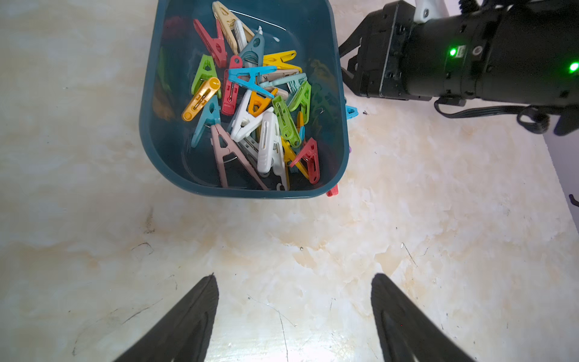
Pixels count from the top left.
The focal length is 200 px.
<question>how much do i slide the jaws over and up or down so they're lined up on the clothespins at (251,103)</question>
<answer>left: 1.6 inches, then up: 2.2 inches</answer>
<question>Does pointing the jaws straight at the storage box at (147,125) require an upward or a downward shift in the gripper camera image?</question>
<answer>up</answer>
<question>Tell me the sideways offset of the storage box at (147,125) relative to the end effector.</question>
<answer>left: 3.6 inches</answer>
<question>How far must I push the gripper forward so the fingertips line up with the clothespins at (251,103)?</question>
<answer>about 6.0 inches</answer>
